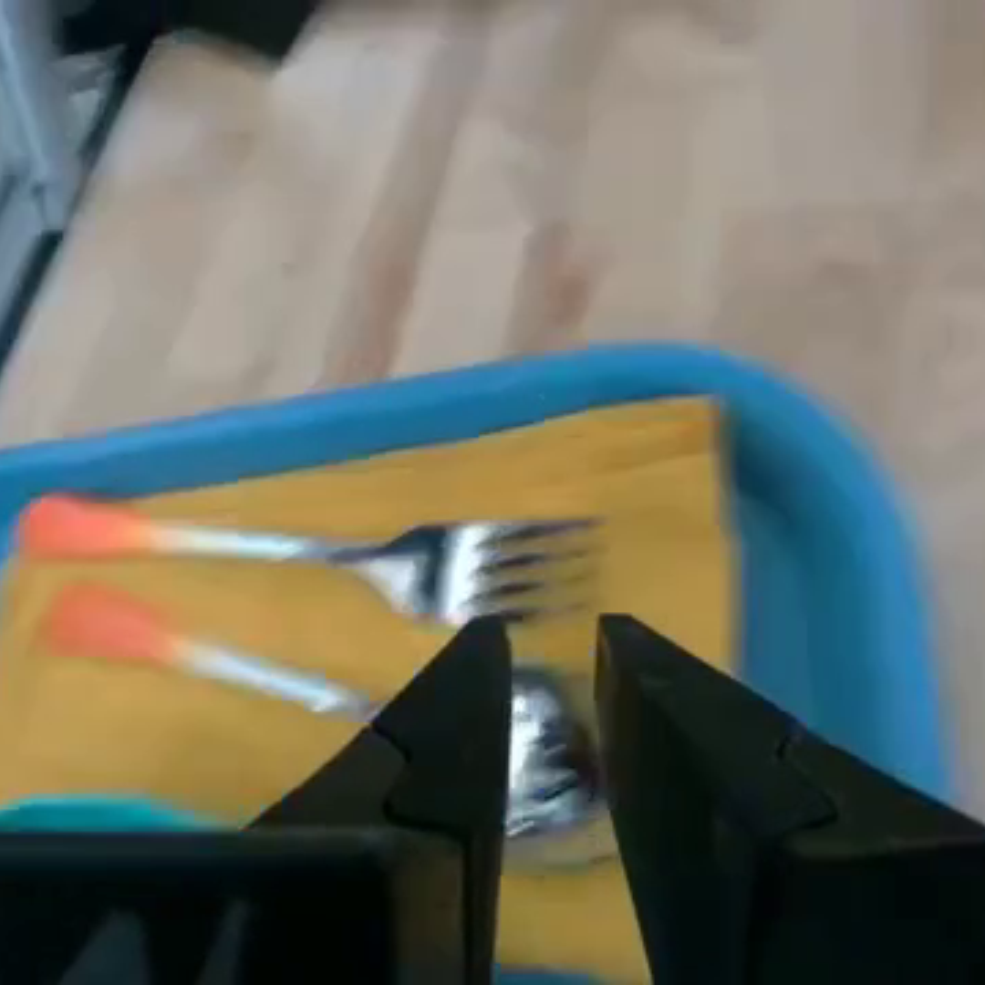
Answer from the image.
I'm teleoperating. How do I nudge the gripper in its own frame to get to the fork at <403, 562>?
Left 1.0 inches, down 1.5 inches and forward 4.2 inches
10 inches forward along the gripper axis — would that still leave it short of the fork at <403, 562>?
No
